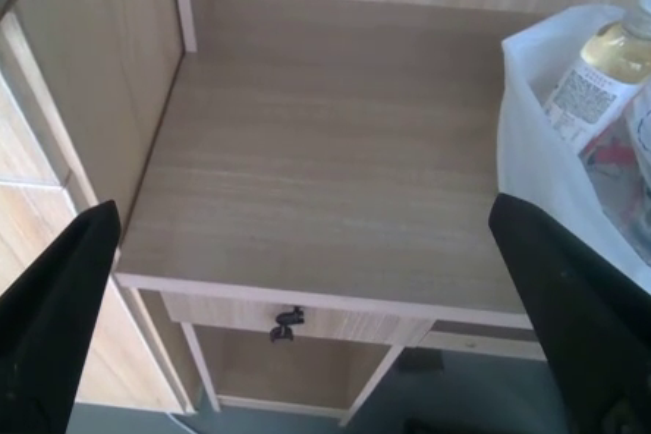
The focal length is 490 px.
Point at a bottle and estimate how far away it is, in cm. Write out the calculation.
Pixel: (625, 54)
Edges: (588, 41), (640, 86)
Size in pixels = √((640 - 588)² + (86 - 41)²) = 69 px
Physical size ≈ 5.9 cm
Depth = focal length · physical size / size in pixels = 490 · 5.9 / 69 = 41.9 cm
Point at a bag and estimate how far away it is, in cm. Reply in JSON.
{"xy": [543, 175], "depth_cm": 40.1}
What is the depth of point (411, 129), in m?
0.552
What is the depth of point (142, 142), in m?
0.499
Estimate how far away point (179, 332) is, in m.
0.765
